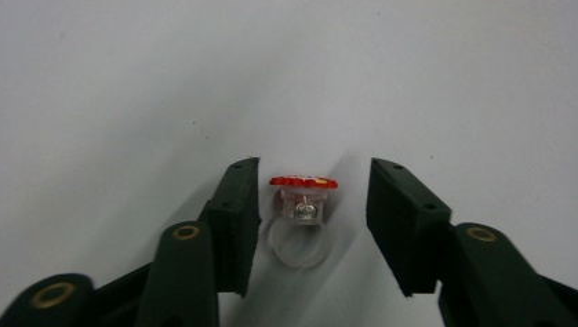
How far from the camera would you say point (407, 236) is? 7.5 centimeters
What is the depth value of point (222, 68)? 13.6 centimeters
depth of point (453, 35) 15.4 centimeters
